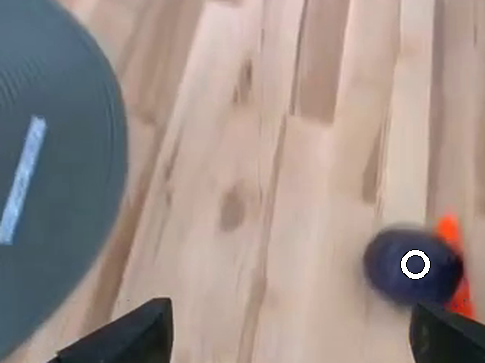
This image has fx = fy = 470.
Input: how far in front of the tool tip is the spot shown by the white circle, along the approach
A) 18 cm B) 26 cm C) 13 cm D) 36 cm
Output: A
